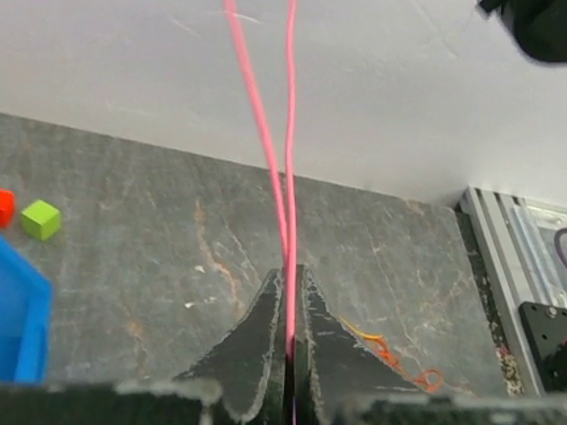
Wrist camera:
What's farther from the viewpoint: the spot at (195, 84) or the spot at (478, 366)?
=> the spot at (195, 84)
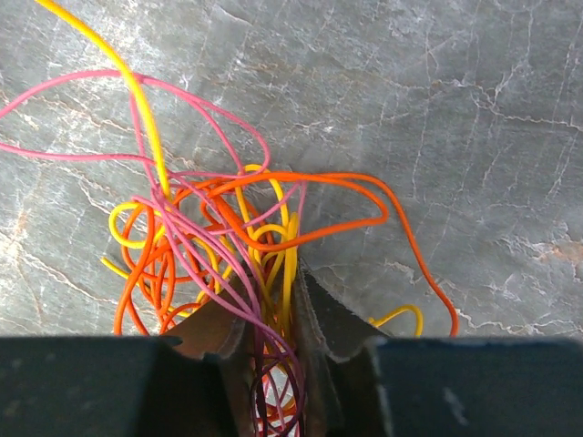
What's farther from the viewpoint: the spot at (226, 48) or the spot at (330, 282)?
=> the spot at (330, 282)
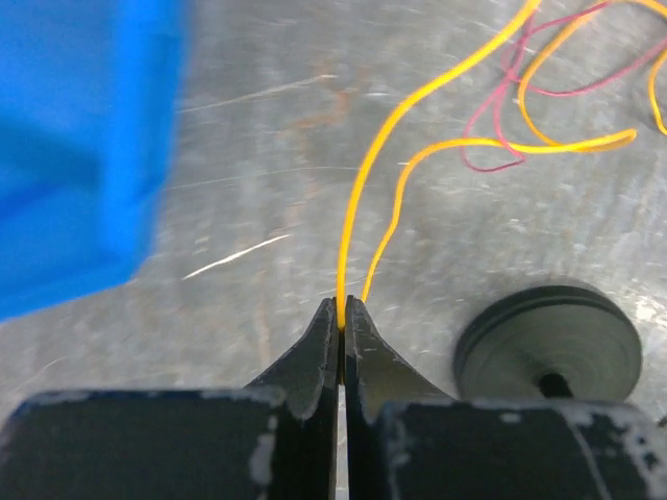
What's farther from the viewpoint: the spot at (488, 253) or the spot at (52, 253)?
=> the spot at (488, 253)
